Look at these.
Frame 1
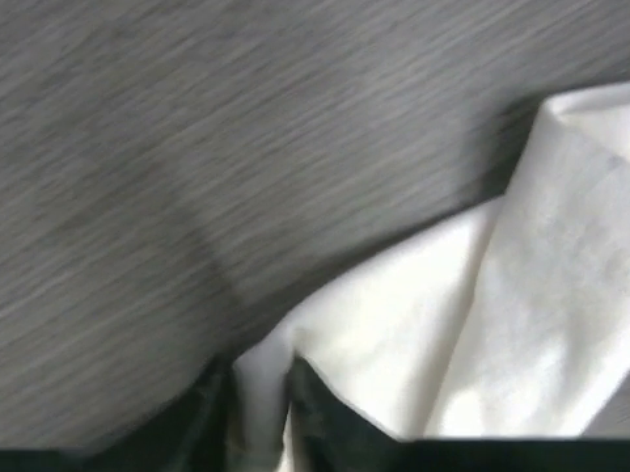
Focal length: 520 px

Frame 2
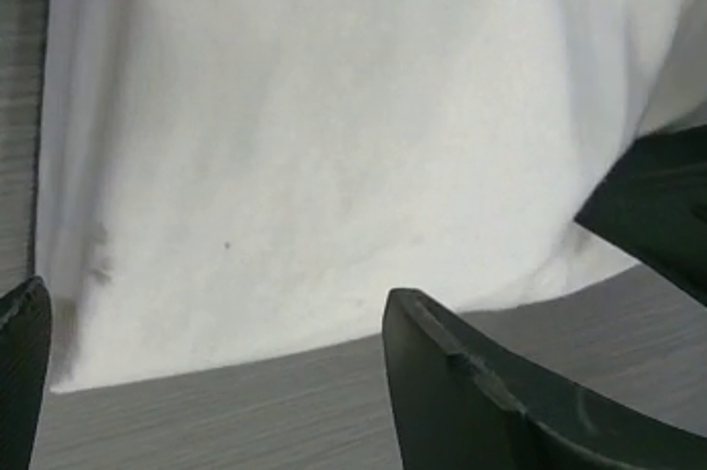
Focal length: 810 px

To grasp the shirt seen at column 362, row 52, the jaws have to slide right.
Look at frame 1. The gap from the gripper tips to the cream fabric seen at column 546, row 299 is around 8cm.
